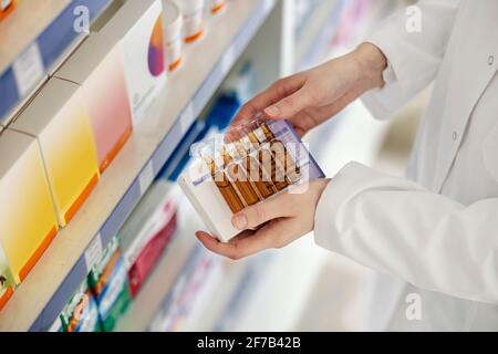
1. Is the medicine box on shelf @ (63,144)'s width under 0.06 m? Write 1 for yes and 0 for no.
0
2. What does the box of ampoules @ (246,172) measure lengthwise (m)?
0.127
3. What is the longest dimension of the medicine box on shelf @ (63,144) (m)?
0.123
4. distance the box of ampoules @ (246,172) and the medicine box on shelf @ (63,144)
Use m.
0.186
